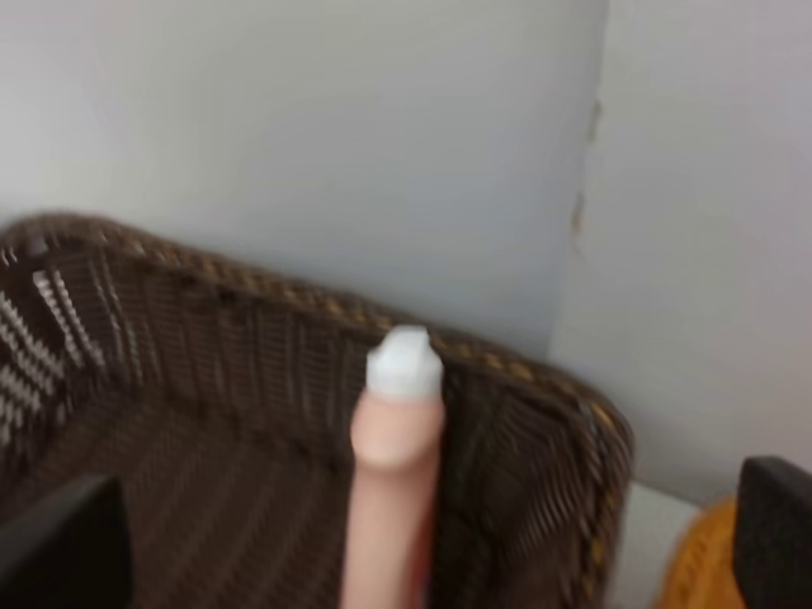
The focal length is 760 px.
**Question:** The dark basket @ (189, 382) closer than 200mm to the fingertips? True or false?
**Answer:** false

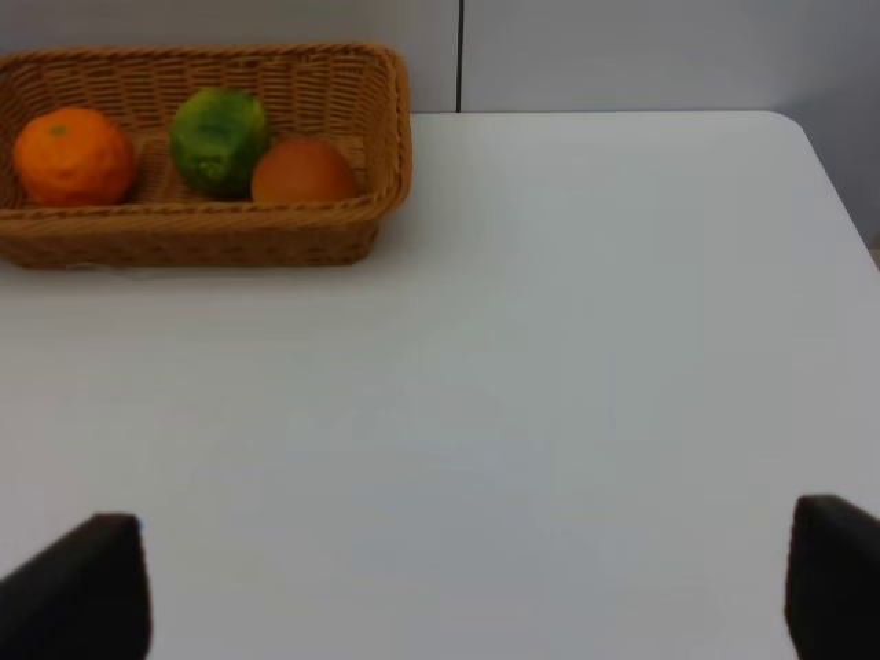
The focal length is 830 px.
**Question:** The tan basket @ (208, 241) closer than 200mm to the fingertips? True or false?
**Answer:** false

